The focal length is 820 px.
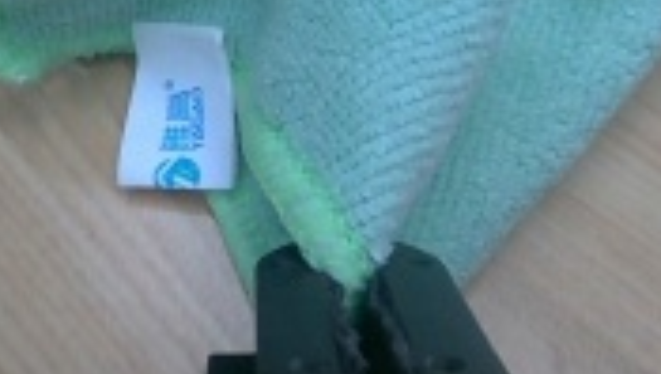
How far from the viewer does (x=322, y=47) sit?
4.00 inches

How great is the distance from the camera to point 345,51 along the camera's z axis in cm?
10.0

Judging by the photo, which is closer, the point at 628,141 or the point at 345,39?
the point at 345,39

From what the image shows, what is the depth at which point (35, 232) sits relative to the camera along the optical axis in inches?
5.38

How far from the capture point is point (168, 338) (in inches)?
4.97

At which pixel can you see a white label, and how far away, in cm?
[171,130], 13.0 cm

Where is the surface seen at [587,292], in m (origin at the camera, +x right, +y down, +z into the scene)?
(0.039, 0.017, 0.129)

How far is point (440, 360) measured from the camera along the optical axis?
7.5 centimetres

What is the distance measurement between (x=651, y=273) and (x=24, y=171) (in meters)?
0.11

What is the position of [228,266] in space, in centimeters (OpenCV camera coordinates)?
(-1.6, 1.3, 13.1)

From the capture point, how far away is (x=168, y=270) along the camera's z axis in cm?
13.2

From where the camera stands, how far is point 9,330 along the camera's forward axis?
0.13 meters

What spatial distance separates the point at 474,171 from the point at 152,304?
0.05m

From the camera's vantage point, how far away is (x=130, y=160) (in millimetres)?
135

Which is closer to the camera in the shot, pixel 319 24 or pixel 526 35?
pixel 319 24
